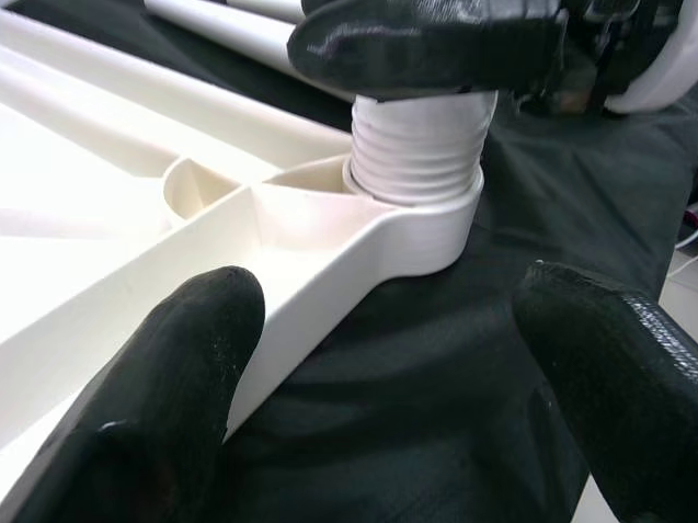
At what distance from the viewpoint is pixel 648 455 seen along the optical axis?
0.06 meters

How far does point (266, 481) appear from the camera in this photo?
0.12 metres

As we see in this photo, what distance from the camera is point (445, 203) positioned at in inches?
6.35

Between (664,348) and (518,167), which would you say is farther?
(518,167)

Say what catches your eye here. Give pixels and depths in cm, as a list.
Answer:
- socket [422, 223]: 16.0 cm

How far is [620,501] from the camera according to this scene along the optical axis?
6.6 cm

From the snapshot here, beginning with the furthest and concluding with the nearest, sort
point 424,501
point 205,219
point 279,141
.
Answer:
point 279,141 → point 205,219 → point 424,501

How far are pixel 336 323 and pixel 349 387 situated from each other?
0.96 inches

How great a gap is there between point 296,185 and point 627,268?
0.467ft

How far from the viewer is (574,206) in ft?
0.68

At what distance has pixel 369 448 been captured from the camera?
12.5cm

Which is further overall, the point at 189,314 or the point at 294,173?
the point at 294,173

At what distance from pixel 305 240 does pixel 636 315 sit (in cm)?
12.1

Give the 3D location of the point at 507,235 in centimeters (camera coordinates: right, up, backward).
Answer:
(6.9, 1.1, -18.9)

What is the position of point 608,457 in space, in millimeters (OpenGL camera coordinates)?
(40, -31, -68)

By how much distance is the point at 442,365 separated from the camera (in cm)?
14.5

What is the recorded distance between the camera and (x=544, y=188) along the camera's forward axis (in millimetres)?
216

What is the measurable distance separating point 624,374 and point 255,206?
13.2cm
